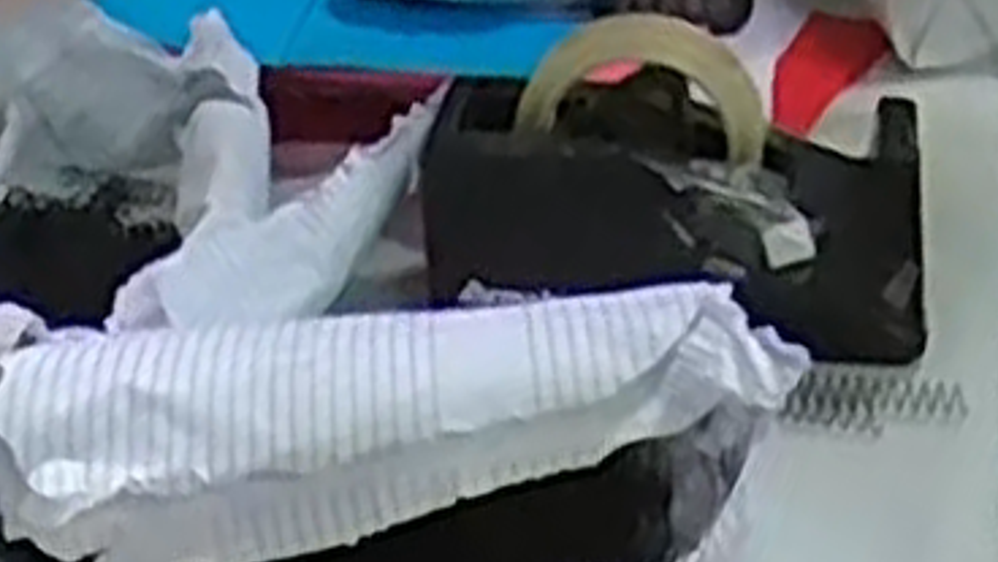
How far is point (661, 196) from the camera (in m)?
0.706
